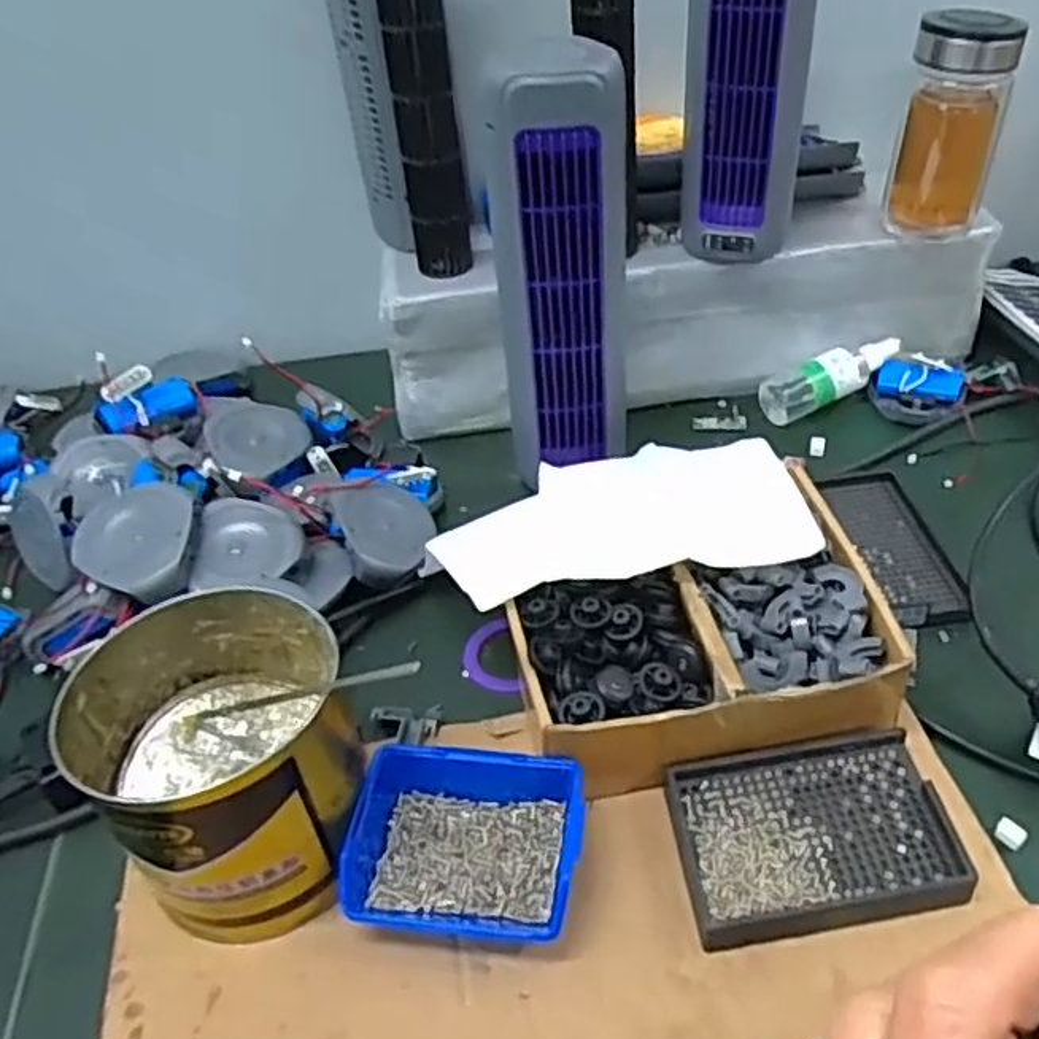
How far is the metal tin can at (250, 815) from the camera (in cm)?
44.6
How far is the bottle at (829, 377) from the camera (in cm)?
75.6
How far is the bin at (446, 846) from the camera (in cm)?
45.5
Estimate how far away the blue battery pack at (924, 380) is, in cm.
77.2
